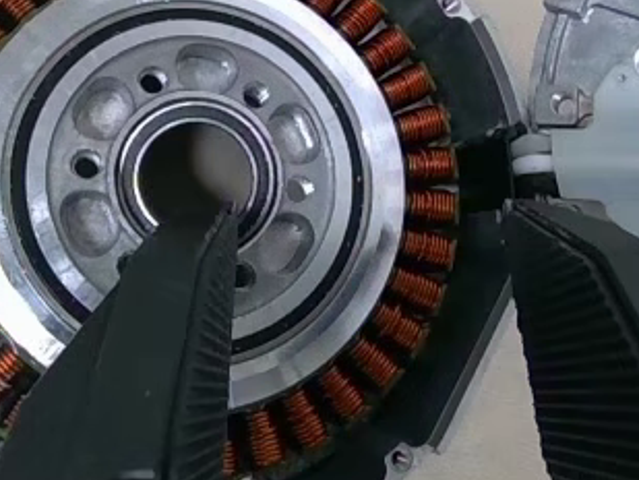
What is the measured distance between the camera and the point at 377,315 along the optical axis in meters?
0.115

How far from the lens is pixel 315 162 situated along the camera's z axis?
113 mm

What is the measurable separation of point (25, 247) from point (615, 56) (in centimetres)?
8.3

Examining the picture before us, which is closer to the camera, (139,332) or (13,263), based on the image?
(139,332)

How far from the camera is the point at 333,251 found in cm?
11.3

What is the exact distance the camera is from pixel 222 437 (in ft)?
0.258

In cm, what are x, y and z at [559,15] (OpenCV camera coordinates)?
(3.4, -3.2, 11.3)

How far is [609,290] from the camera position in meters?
0.072

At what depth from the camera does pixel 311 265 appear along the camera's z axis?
4.43 inches

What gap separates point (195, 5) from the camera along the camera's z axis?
108 mm

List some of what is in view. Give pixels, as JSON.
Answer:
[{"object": "motor housing", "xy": [143, 216]}]

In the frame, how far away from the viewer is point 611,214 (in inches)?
4.29

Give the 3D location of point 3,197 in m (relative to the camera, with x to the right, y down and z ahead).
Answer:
(-0.041, -0.005, 0.101)

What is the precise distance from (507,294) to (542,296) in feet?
0.084

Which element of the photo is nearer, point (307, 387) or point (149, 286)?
point (149, 286)

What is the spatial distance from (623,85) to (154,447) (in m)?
0.082
